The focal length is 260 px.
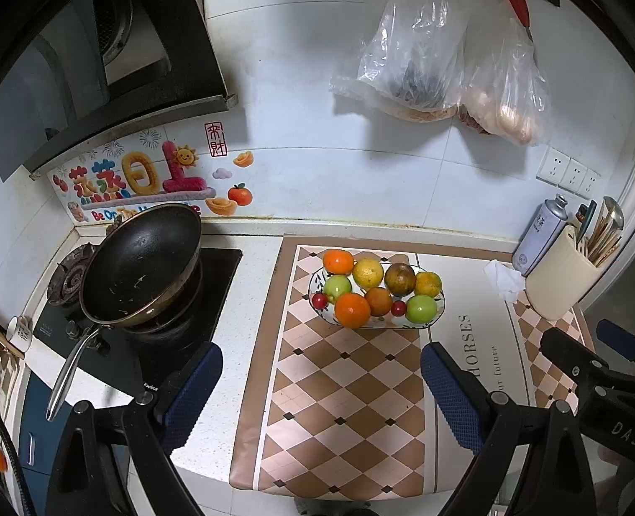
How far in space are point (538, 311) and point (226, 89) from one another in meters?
0.80

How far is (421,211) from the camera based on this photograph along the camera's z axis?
0.56m

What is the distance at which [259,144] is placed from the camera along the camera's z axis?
18.55 inches

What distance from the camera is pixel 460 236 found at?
22.79 inches

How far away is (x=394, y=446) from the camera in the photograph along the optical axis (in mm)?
308

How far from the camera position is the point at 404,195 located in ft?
1.74

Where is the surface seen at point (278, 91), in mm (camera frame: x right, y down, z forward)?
(-70, -299, 386)

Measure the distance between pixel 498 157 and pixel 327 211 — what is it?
0.41m

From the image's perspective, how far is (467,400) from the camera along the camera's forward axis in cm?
6.7

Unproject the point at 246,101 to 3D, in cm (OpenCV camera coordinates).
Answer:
(-13.2, -29.2, 40.1)

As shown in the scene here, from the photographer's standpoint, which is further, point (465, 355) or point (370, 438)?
point (465, 355)

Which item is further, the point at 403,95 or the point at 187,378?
the point at 403,95

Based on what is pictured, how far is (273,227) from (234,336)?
0.928ft

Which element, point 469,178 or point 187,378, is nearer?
point 187,378

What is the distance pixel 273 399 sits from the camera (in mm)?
370

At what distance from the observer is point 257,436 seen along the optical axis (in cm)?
32.5

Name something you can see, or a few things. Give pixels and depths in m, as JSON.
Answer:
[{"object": "brown round fruit", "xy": [399, 278], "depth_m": 0.464}, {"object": "yellow citrus", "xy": [367, 272], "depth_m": 0.473}, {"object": "patterned oval plate", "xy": [441, 309], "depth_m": 0.450}, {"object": "black frying pan", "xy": [145, 265], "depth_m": 0.490}]

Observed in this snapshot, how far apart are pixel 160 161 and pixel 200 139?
0.14 m
